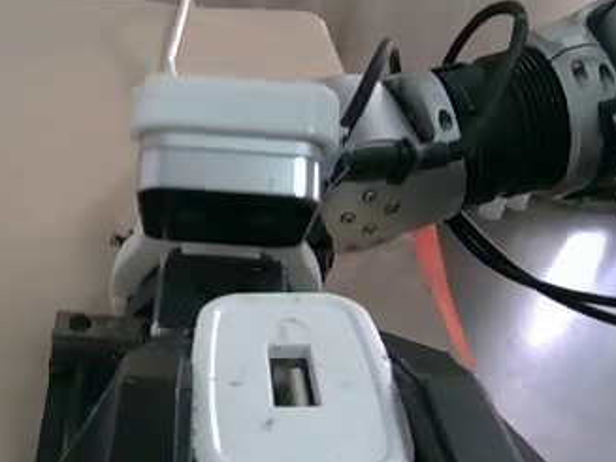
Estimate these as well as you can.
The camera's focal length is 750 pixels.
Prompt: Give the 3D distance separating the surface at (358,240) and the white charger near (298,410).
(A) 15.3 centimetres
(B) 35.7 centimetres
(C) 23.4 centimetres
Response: (C) 23.4 centimetres

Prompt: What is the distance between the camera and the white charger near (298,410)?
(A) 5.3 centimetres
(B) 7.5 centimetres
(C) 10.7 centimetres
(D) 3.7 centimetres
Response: (B) 7.5 centimetres

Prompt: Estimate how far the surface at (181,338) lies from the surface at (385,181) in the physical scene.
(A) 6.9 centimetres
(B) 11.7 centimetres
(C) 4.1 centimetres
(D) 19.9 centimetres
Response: (D) 19.9 centimetres

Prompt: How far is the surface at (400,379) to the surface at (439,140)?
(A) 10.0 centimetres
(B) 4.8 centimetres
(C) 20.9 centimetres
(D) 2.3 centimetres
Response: (C) 20.9 centimetres

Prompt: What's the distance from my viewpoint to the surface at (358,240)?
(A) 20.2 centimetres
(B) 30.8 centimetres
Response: (B) 30.8 centimetres

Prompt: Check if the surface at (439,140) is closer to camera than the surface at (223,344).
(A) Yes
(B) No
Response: (B) No

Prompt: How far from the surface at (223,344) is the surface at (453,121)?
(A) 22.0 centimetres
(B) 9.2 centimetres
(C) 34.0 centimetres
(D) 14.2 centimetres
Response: (A) 22.0 centimetres

